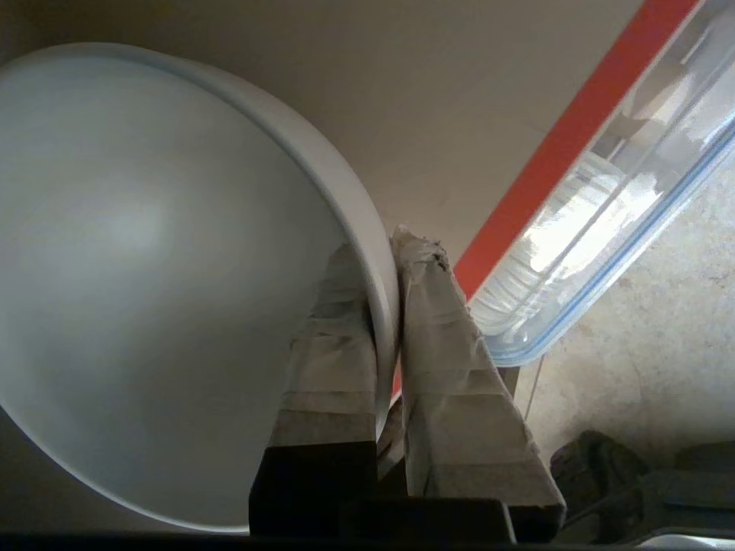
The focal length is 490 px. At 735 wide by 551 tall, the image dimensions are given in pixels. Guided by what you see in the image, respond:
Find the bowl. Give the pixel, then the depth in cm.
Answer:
[119,282], 15.3 cm

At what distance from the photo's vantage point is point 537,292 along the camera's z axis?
339mm

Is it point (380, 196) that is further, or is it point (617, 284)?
point (617, 284)

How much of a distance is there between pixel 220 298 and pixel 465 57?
100 mm

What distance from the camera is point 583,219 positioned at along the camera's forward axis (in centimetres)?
31.6

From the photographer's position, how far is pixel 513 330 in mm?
354

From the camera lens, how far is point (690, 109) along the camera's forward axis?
27.8 centimetres

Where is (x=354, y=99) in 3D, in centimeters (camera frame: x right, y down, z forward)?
(-0.4, -4.9, 13.8)

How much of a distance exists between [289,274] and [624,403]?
2.068ft

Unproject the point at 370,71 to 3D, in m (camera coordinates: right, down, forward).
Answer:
(0.001, -0.055, 0.134)

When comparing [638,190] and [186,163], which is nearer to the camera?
[186,163]

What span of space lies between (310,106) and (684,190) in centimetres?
24.5

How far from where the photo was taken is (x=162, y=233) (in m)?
0.150

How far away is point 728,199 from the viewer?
0.528m

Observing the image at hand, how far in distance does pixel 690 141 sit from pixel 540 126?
0.696 feet

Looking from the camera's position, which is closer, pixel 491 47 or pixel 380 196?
pixel 491 47

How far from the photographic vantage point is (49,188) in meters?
0.133

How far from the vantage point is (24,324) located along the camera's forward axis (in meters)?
0.145
